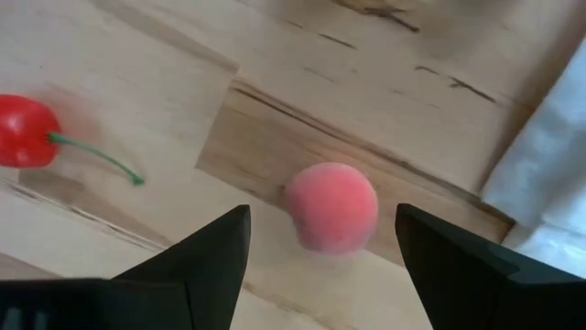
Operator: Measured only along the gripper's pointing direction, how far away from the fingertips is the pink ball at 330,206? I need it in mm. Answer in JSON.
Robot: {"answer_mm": 8}
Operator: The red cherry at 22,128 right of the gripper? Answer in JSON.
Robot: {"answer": false}
